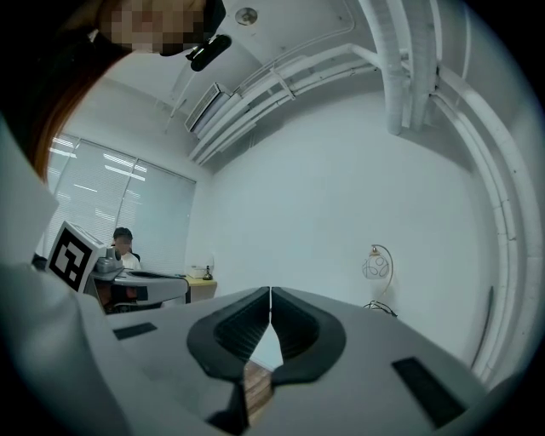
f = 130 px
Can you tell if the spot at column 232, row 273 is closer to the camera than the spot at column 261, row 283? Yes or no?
No.
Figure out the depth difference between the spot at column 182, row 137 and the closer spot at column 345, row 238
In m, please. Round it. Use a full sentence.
The spot at column 182, row 137 sits deeper in the scene than the spot at column 345, row 238, by 1.1 metres.
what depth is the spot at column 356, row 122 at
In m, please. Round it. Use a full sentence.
From the viewpoint of this photo, the spot at column 356, row 122 is 0.9 metres away.
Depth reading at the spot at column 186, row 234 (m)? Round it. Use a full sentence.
The depth at the spot at column 186, row 234 is 1.8 metres.
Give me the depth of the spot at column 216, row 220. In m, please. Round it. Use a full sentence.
From the viewpoint of this photo, the spot at column 216, row 220 is 1.8 metres away.
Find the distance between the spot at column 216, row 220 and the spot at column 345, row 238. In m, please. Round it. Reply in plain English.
Straight-line distance, the spot at column 216, row 220 to the spot at column 345, row 238: 1.7 metres.
